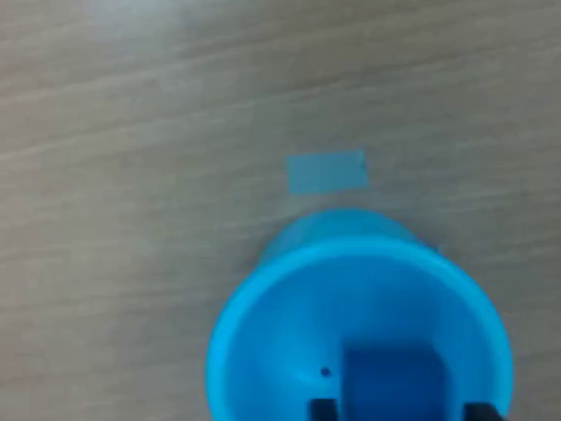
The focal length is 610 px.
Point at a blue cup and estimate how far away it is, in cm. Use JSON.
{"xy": [353, 314], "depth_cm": 26.9}
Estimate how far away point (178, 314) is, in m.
0.280
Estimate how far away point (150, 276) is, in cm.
27.6
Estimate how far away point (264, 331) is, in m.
0.263
